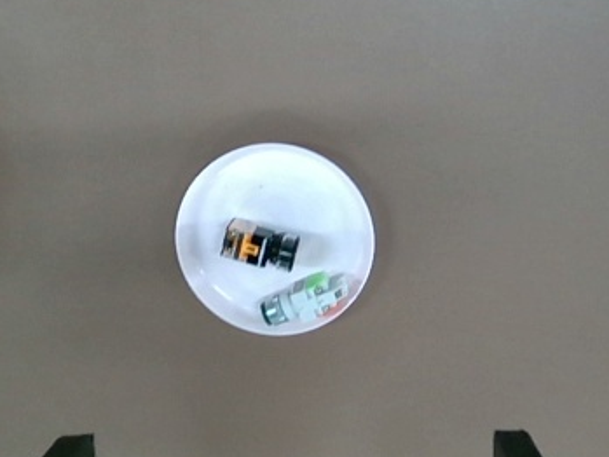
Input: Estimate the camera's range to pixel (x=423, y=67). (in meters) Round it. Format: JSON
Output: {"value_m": 0.59}
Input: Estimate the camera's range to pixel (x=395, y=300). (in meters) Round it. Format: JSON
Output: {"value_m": 0.65}
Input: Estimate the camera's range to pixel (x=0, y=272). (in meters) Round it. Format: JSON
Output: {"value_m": 0.68}
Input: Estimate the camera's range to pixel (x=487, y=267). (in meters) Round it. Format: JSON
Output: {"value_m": 0.63}
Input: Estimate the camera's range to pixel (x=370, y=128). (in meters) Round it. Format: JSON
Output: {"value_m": 0.61}
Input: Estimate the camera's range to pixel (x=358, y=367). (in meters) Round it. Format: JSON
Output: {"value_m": 0.67}
